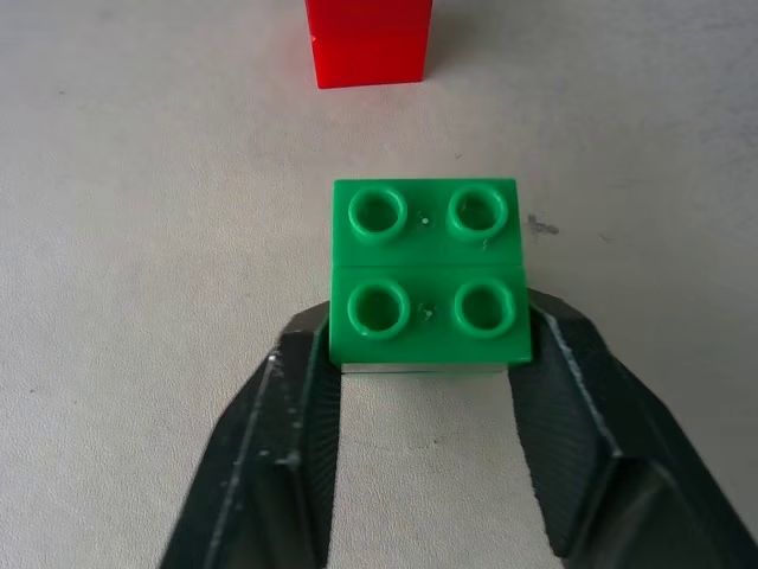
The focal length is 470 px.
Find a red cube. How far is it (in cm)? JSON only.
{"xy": [365, 40], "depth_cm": 12.6}
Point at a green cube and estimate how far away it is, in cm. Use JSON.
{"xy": [426, 267], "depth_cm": 8.3}
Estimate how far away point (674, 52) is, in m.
0.143
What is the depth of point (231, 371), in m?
0.114
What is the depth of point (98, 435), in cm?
11.1
